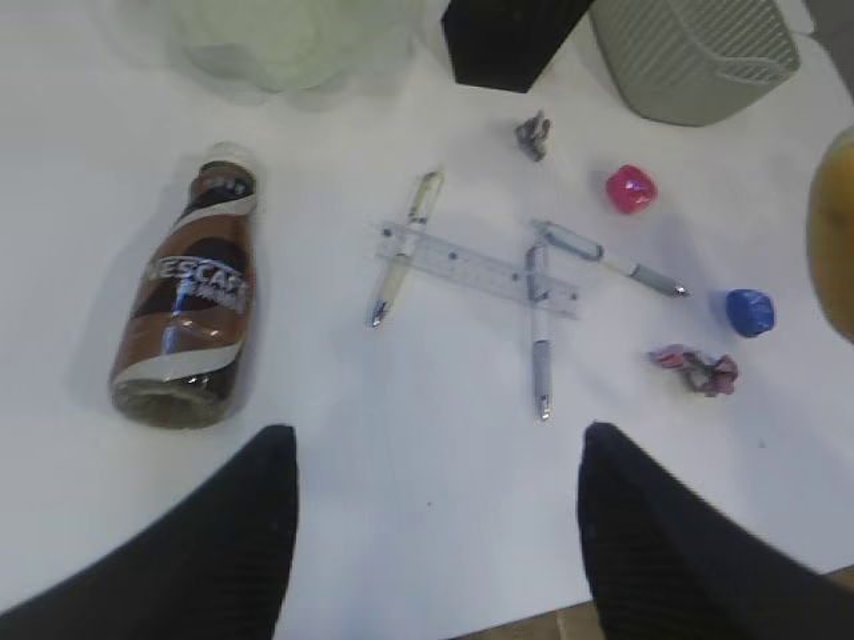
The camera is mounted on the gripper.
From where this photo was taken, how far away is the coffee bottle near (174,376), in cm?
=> 30.0 centimetres
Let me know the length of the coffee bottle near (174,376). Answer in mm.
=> 165 millimetres
